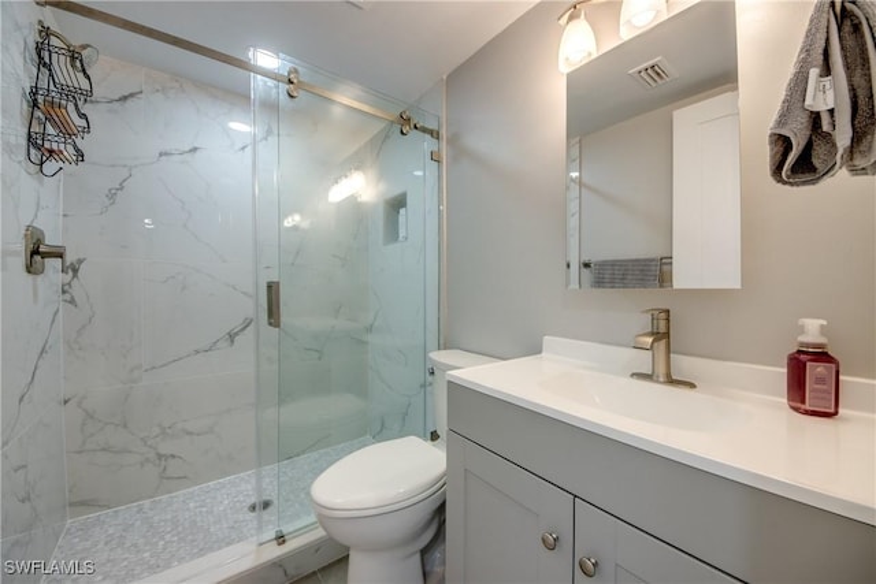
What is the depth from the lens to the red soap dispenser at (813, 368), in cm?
66.0
